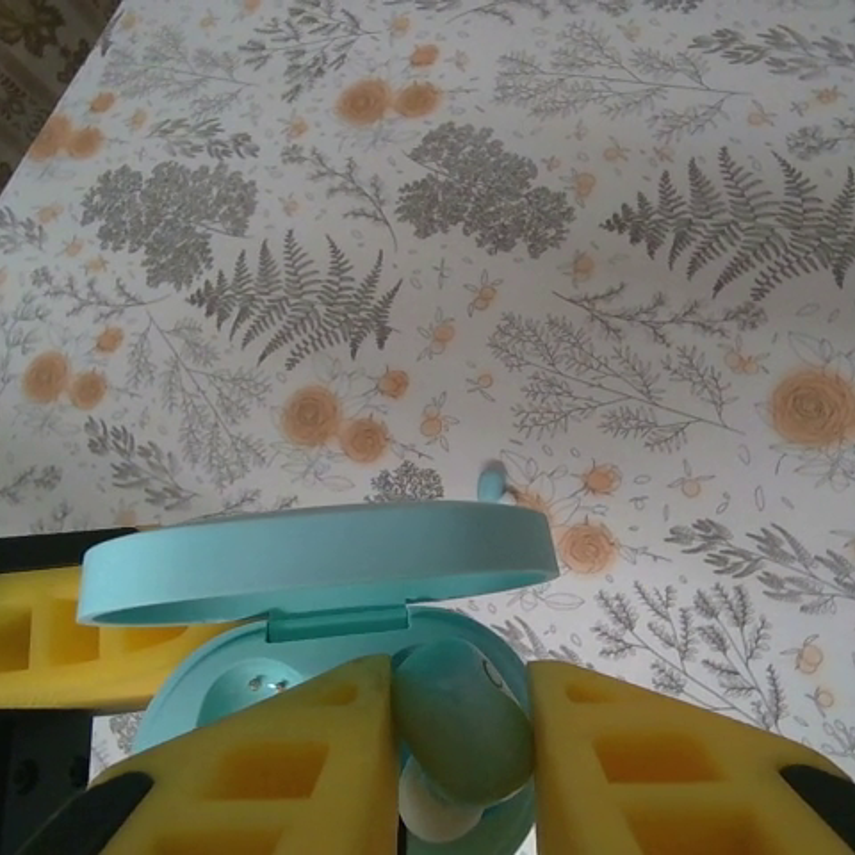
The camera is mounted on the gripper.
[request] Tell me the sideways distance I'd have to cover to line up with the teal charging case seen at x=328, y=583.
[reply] 14 millimeters left
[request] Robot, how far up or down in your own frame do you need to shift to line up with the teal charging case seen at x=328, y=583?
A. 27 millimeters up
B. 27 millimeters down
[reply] A
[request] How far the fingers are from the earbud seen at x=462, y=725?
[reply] 13 millimeters
